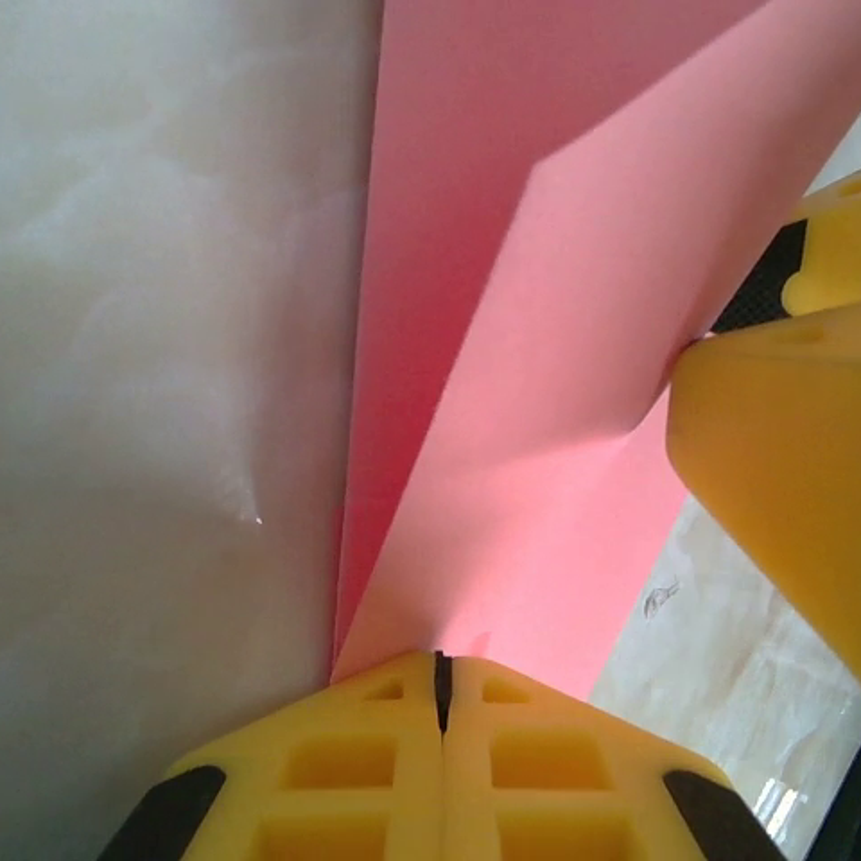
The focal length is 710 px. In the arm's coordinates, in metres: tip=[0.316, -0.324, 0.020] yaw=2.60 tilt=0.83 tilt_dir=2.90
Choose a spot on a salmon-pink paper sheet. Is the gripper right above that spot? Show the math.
Salmon-pink paper sheet: at (551, 268)
Going straight down, the gripper lands at: (422, 681)
Gap right in the image ≈ 0.004 m
Gap up in the image ≈ 0.055 m
Image right, in the arm's axes = (cos(yaw), sin(yaw)) = (cos(2.60), sin(2.60)) = (-0.857, 0.516)
Image up, in the arm's axes = (-sin(yaw), cos(yaw)) = (-0.516, -0.857)
Move = gap right · image right + gap up · image up = 0.004 · (-0.857, 0.516) + 0.055 · (-0.516, -0.857) = (-0.032, -0.045) m
New position = tip + move = (0.316, -0.324) + (-0.032, -0.045) = (0.284, -0.369) m
Length of the move = √((-0.032)² + (-0.045)²) = 0.055 m
Lined up (within 0.02 m)? 0.055 ≥ 0.02, so no
